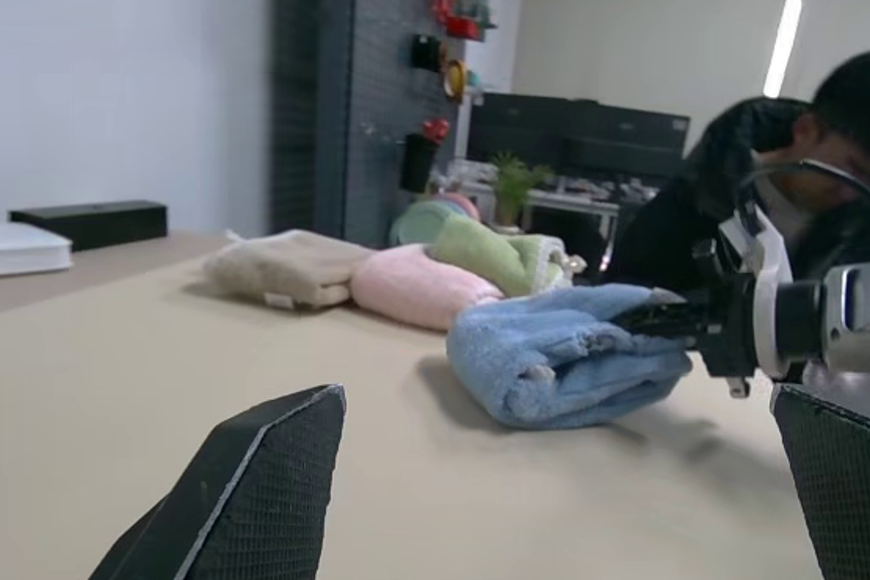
the light blue terry towel at (544, 361), width
No need to be exact.
Answer: 133 mm.
Estimate the distance from the camera to the light blue terry towel at (544, 361). No need to be exact.
Answer: 378 mm.
